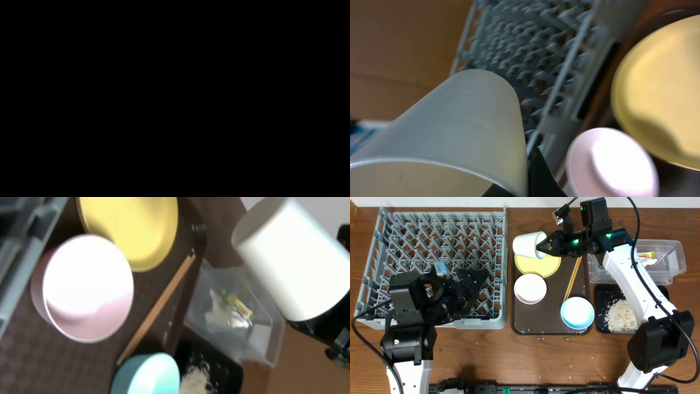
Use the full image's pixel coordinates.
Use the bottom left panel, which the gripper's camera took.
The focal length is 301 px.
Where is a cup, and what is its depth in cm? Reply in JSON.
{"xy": [294, 253], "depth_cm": 22.3}
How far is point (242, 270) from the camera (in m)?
0.589
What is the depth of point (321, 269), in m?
0.230
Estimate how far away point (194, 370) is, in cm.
62.4
